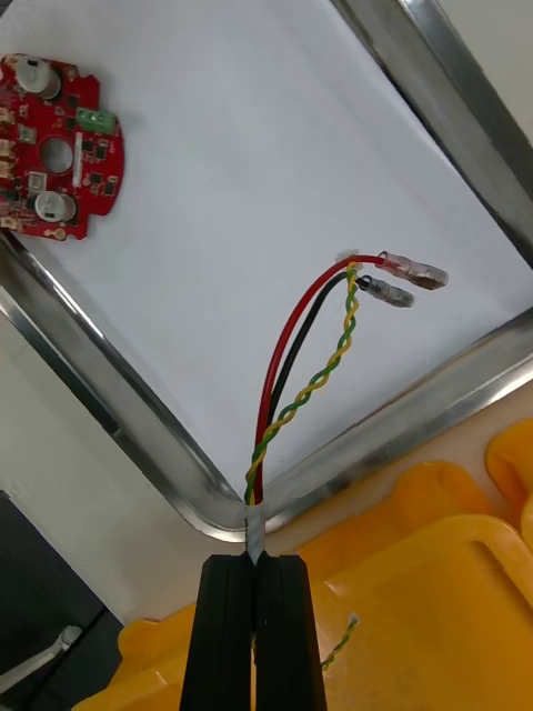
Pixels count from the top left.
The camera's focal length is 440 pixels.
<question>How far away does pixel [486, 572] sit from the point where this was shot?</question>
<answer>~281mm</answer>
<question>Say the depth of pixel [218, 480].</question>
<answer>~282mm</answer>
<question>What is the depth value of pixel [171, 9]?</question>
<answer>~219mm</answer>
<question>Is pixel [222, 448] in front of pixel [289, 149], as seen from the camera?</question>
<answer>Nope</answer>
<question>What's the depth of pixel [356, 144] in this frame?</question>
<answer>~224mm</answer>
